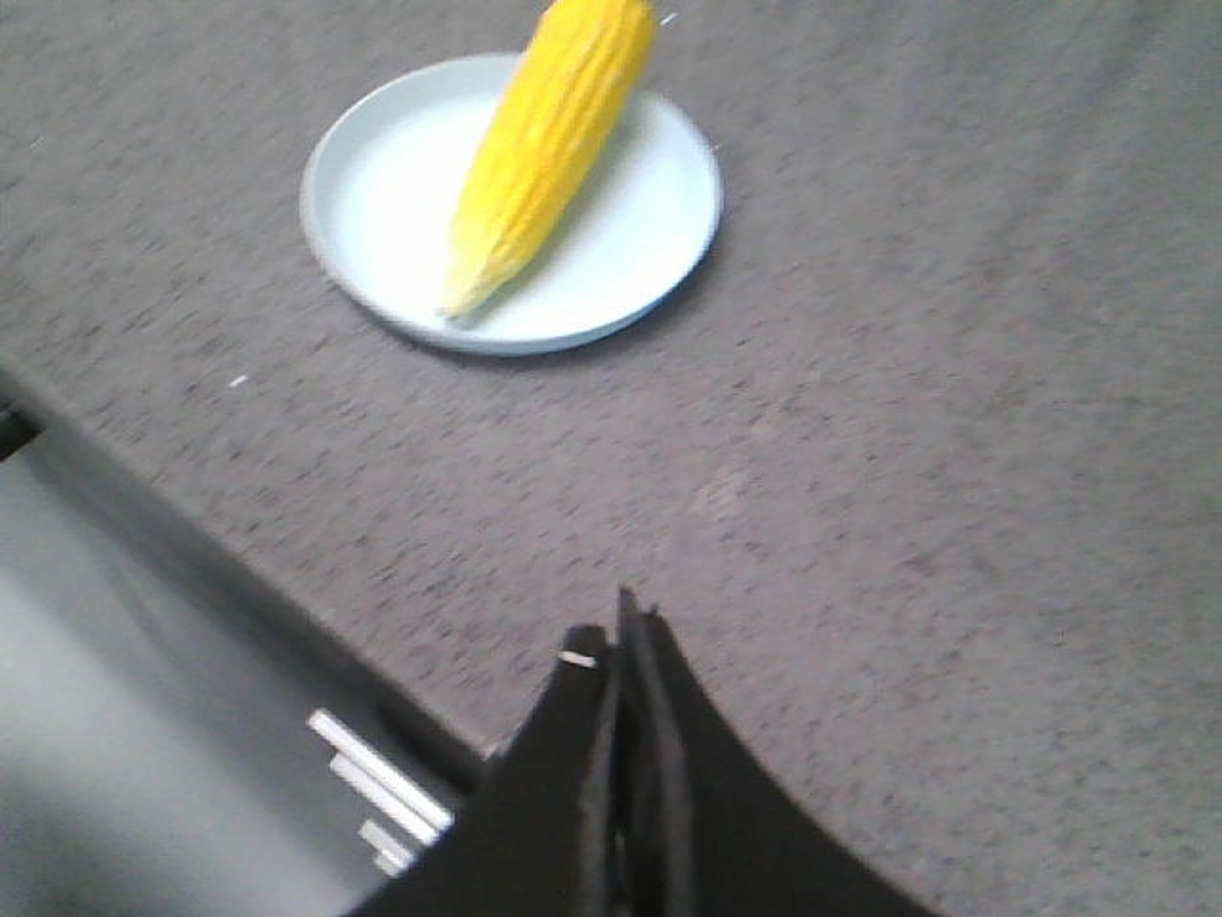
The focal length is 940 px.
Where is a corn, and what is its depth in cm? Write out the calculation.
Position in the image: (583, 62)
Edge pixels: (488, 129), (584, 177)
Size in pixels = √((584 - 488)² + (177 - 129)²) = 107 px
Actual size ≈ 4.7 cm
Distance = focal length · actual size / size in pixels = 940 · 4.7 / 107 = 41.3 cm
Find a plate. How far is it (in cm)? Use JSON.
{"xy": [384, 172], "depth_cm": 45.2}
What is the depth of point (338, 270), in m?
0.400
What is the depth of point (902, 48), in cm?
55.2
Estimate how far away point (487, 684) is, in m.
0.316
